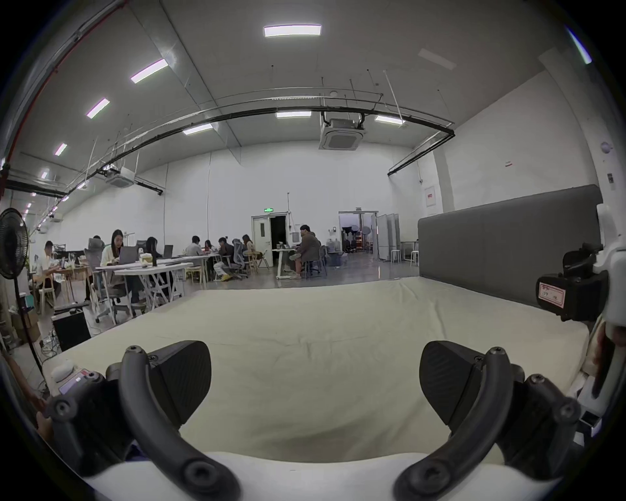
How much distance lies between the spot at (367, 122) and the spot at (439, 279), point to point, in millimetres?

approx. 6966 millimetres

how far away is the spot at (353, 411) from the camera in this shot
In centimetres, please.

approx. 28 centimetres

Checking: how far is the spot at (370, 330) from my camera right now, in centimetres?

approx. 64 centimetres

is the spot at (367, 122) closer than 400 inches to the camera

yes

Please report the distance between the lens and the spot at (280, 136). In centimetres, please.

approx. 663 centimetres

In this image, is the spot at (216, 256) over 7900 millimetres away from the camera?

no

